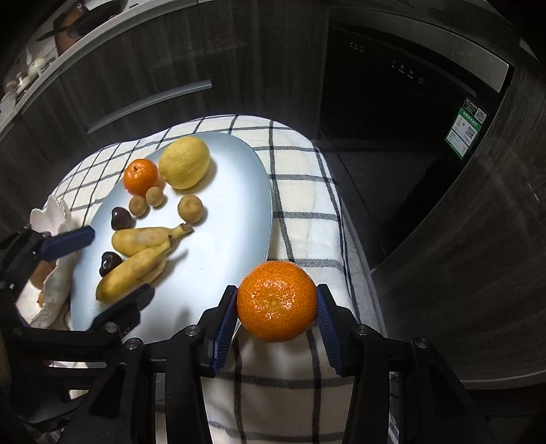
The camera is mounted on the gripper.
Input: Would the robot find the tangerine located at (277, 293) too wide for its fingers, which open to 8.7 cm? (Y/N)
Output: N
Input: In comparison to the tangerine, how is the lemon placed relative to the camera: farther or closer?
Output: farther
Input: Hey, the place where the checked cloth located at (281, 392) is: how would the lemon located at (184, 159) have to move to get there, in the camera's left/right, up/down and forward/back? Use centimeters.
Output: 9.7 cm to the right / 19.8 cm down / 5.9 cm back
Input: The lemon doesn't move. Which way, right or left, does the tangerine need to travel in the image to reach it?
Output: left
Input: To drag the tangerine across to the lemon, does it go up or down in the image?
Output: up
